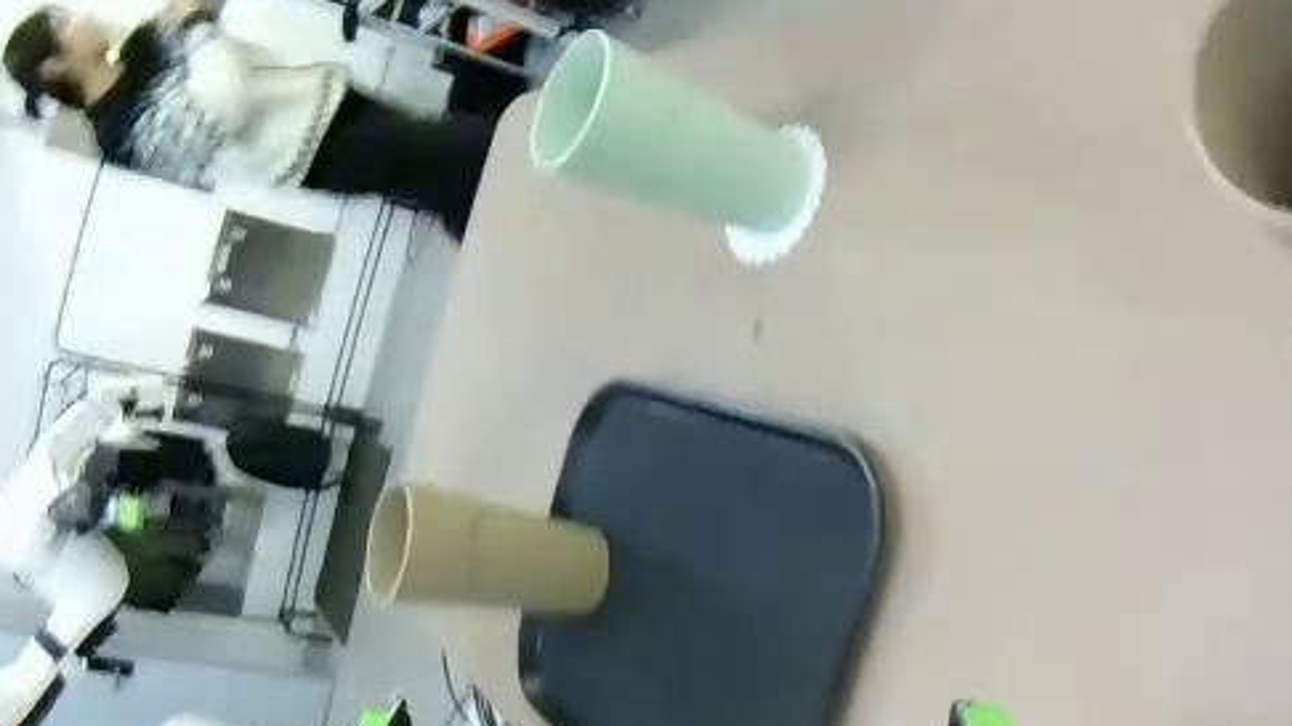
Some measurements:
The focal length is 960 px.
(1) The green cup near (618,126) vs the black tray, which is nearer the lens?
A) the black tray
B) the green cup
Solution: B
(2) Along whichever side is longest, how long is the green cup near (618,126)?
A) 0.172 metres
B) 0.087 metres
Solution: A
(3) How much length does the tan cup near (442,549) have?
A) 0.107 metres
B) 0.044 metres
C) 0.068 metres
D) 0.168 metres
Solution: D
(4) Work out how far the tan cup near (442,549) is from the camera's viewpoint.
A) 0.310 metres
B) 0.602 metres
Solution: B
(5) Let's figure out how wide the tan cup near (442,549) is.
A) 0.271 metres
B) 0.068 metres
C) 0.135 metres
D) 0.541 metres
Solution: B
